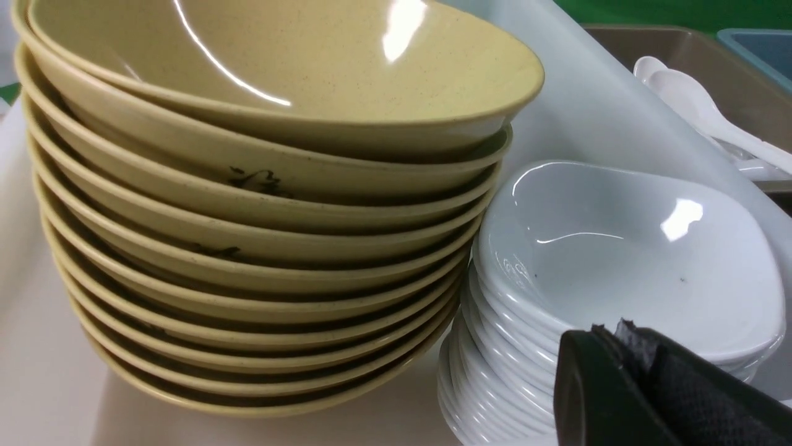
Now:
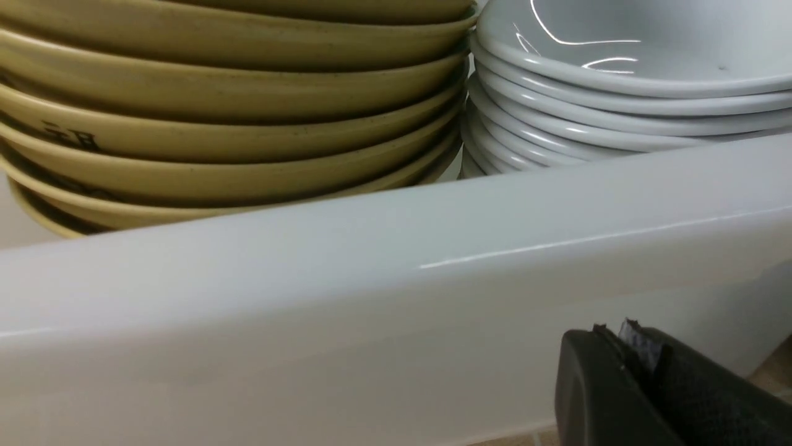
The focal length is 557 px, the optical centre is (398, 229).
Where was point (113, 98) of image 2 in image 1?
[197, 312]
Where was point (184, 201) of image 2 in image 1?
[239, 374]
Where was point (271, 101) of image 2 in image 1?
[316, 317]
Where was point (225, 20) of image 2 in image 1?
[290, 275]
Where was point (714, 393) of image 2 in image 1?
on the gripper
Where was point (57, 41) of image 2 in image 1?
[160, 273]
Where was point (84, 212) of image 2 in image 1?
[160, 374]
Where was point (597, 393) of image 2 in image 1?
on the gripper
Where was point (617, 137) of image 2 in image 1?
hidden
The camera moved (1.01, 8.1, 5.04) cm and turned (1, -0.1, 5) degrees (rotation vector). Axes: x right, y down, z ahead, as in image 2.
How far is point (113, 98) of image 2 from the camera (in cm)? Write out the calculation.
In image 1: (197, 312)
Lens distortion: small
Corrected for the turn = (197, 312) rotated by (-1, 0.1, -5) degrees = (206, 339)
Shift in y = 339 − 98 = 241 px
Pixels from centre = 339 − 229 = 110 px
Depth = (focal length × move down − pixels from centre × move ahead) / shift = (557 × 8.1 − 110 × 5.04) / 241 = (4511.7 − 554.4) / 241 = 3957.3 / 241 = 16.4 cm
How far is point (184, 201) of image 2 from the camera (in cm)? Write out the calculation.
In image 1: (239, 374)
Lens distortion: small
Corrected for the turn = (239, 374) rotated by (-1, 0.1, -5) degrees = (253, 398)
Shift in y = 398 − 201 = 197 px
Pixels from centre = 398 − 229 = 169 px
Depth = (focal length × move down − pixels from centre × move ahead) / shift = (557 × 8.1 − 169 × 5.04) / 197 = (4511.7 − 851.76) / 197 = 3659.94 / 197 = 18.6 cm
